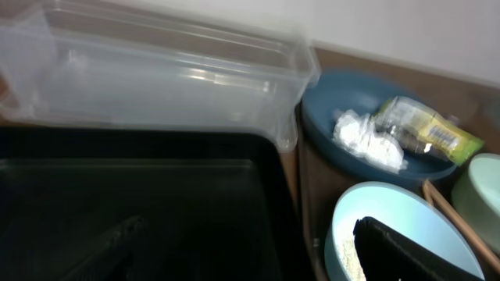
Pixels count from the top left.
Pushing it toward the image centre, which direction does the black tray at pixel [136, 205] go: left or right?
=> Right
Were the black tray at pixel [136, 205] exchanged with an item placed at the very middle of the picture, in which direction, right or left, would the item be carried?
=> Left
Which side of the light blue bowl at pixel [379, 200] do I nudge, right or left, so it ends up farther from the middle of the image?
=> Left
